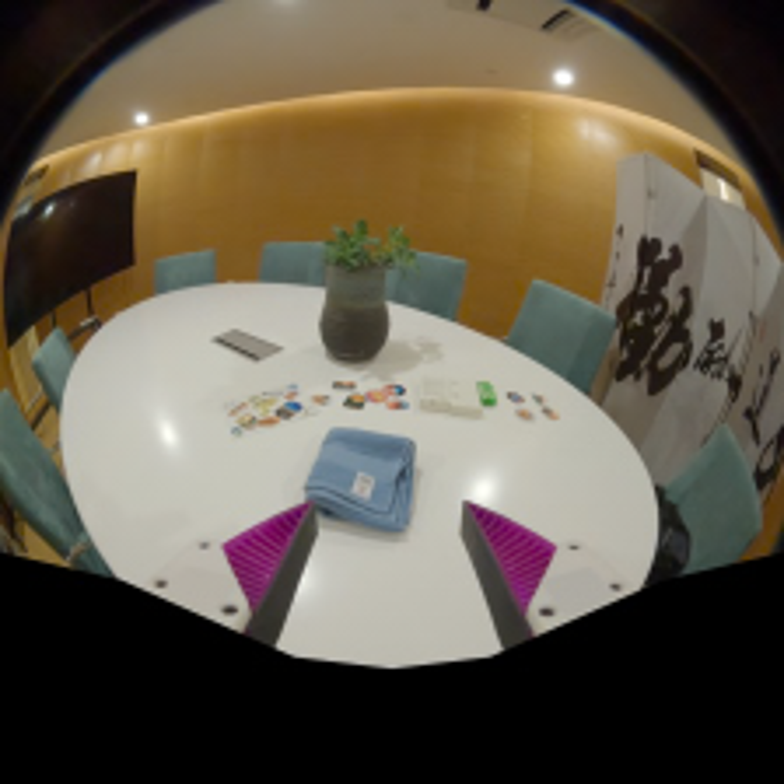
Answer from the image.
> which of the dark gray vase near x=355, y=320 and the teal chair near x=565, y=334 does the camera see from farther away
teal chair
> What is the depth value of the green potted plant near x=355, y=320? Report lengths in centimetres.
79.5
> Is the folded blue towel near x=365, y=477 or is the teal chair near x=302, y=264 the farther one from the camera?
teal chair
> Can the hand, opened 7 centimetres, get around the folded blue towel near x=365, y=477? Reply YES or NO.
NO
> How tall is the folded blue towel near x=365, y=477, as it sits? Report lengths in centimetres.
5.9
